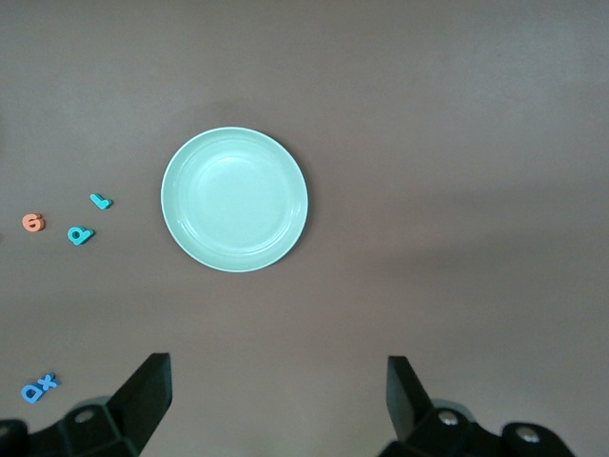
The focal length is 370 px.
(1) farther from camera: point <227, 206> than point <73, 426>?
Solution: yes
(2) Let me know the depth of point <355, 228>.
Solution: 53.3 cm
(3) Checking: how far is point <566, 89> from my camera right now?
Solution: 48.6 cm
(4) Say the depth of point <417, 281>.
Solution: 55.1 cm
